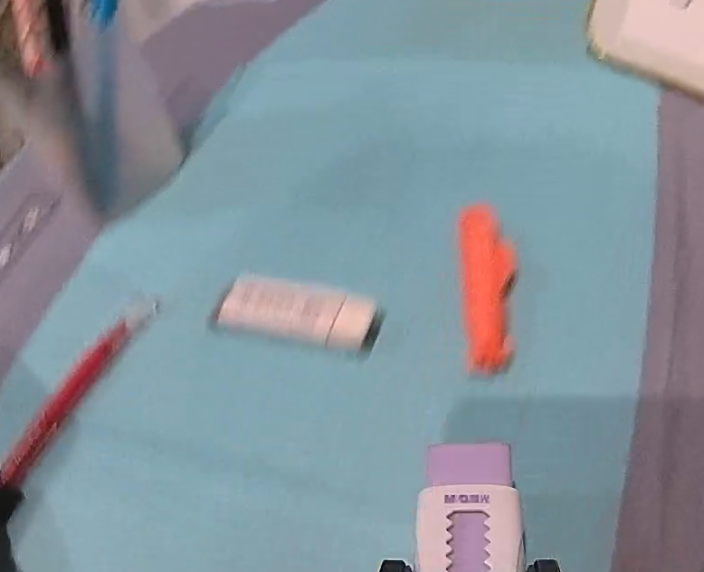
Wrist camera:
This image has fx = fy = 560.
[request] What depth would a depth sensor at the camera report for pixel (548, 106), in cm? Roughly is fine. Digits only.
[reply] 26
[request] What depth would a depth sensor at the camera report for pixel (260, 315), in cm? Roughly is fine. Digits only.
[reply] 19
[request] What depth would a depth sensor at the camera report for pixel (230, 193), in cm? Roughly is fine. Digits only.
[reply] 26
